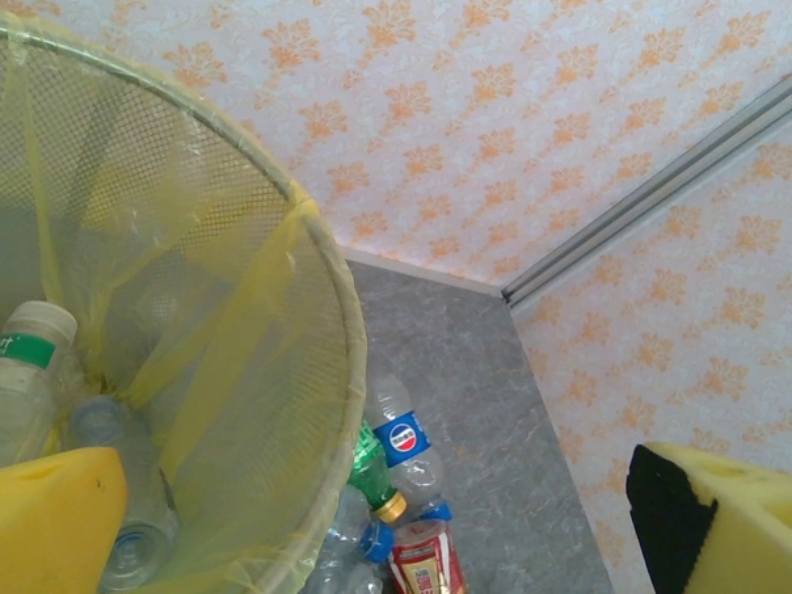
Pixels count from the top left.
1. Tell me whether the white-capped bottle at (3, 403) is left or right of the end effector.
left
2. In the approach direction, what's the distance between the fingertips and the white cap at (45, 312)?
~226 millimeters
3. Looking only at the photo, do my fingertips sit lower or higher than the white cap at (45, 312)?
lower
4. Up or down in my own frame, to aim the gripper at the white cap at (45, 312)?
down
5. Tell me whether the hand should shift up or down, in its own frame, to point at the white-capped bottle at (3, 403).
down
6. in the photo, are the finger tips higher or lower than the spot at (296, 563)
higher
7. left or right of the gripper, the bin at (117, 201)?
left
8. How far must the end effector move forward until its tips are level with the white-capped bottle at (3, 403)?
~172 millimeters
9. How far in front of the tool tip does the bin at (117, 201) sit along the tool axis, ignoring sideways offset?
~214 millimeters
